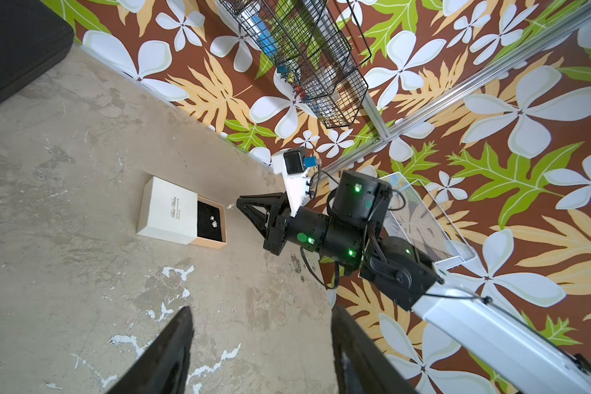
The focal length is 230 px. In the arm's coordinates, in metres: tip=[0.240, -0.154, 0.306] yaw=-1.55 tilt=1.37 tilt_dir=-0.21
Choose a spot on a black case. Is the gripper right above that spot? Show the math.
Black case: pixel (8, 38)
Going straight down, the gripper lands at: (49, 389)
Error right in the picture ≈ -0.240 m
Error up in the picture ≈ 0.302 m
Picture right, in the arm's axes = (cos(yaw), sin(yaw)) = (cos(-1.55), sin(-1.55)) = (0.021, -1.000)
Picture up, in the arm's axes = (-sin(yaw), cos(yaw)) = (1.000, 0.021)
Move = error right · picture right + error up · picture up = -0.240 · (0.021, -1.000) + 0.302 · (1.000, 0.021) = (0.297, 0.246) m
New position = tip + move = (0.240, -0.154) + (0.297, 0.246) = (0.537, 0.092) m
Length of the move = √(0.297² + 0.246²) = 0.386 m
Lined up (within 0.02 m)? 0.386 ≥ 0.02, so no
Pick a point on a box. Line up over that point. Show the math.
Box: pixel (177, 213)
Going straight down, the gripper lands at: (49, 389)
Error right in the picture ≈ 0.051 m
Error up in the picture ≈ 0.229 m
Picture right, in the arm's axes = (cos(yaw), sin(yaw)) = (cos(-1.55), sin(-1.55)) = (0.021, -1.000)
Picture up, in the arm's axes = (-sin(yaw), cos(yaw)) = (1.000, 0.021)
Move = error right · picture right + error up · picture up = 0.051 · (0.021, -1.000) + 0.229 · (1.000, 0.021) = (0.230, -0.046) m
New position = tip + move = (0.240, -0.154) + (0.230, -0.046) = (0.470, -0.200) m
Length of the move = √(0.230² + (-0.046)²) = 0.235 m
Already lined up (within 0.02 m)? 0.235 ≥ 0.02, so no
